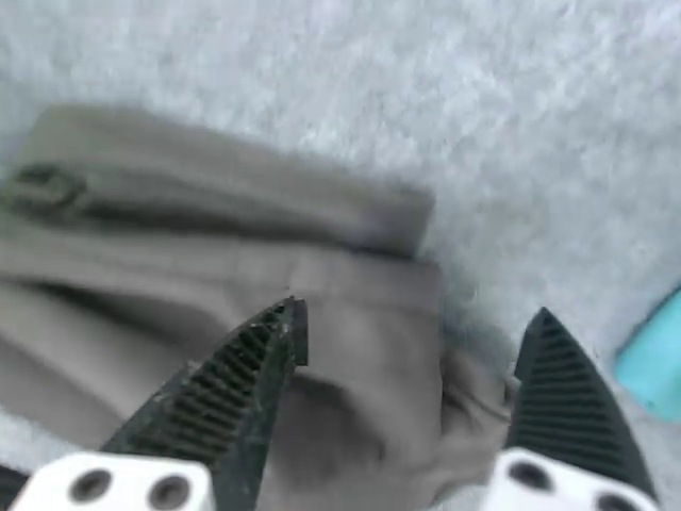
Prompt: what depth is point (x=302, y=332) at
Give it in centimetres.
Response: 13.0 cm.

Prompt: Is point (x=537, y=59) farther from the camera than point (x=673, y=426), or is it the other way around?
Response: Point (x=673, y=426).

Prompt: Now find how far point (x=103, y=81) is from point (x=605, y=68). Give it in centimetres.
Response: 12.7 cm.

